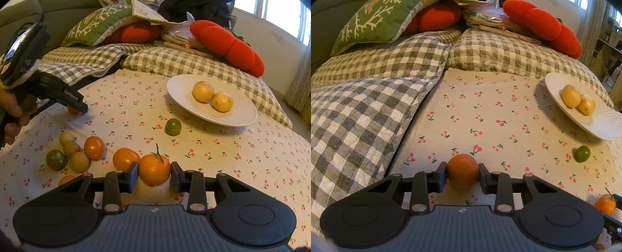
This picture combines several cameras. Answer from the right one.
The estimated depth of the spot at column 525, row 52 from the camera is 30.4cm.
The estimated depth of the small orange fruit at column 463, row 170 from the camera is 12.9cm.
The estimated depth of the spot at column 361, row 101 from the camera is 16.0cm.
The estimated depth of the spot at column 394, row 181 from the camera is 8.4cm.
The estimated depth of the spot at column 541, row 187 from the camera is 7.9cm.
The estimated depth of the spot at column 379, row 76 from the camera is 26.1cm.
